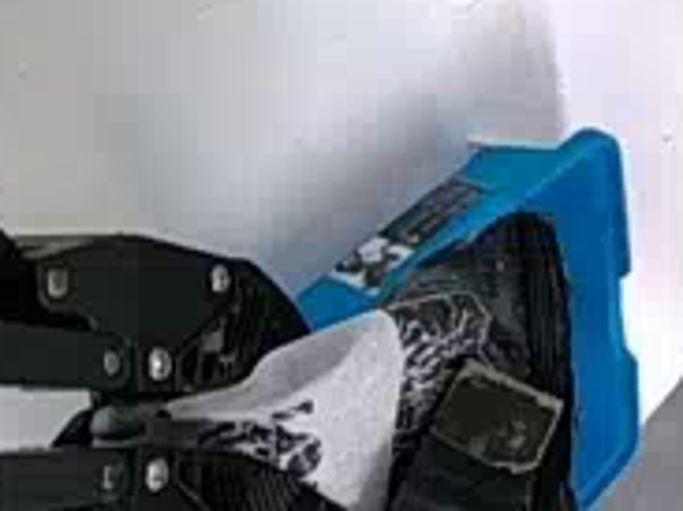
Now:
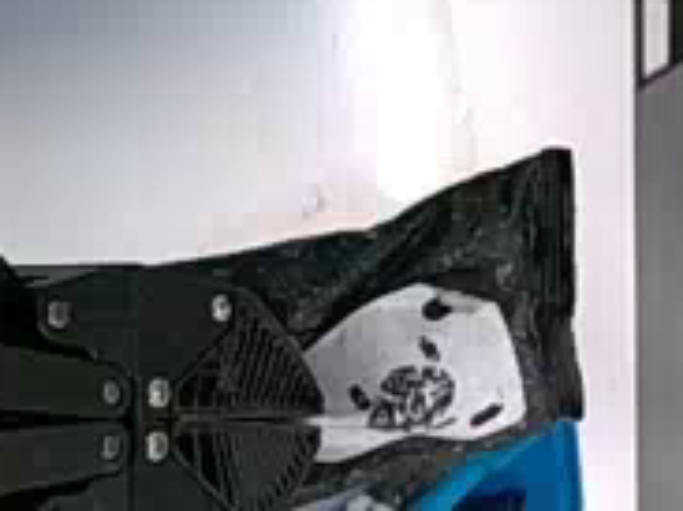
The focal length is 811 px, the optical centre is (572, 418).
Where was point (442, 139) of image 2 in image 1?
out of view
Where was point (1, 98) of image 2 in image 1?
out of view
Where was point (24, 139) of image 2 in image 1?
out of view
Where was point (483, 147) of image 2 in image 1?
out of view
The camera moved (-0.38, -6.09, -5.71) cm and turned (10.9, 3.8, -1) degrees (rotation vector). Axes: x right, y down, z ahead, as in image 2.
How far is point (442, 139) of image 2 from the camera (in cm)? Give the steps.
Same point in image 1: out of view, so can't triangulate
Depth by eye ~ 43.2 cm
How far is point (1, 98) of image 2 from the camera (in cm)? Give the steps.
Same point in image 1: out of view, so can't triangulate
Depth by eye ~ 26.7 cm
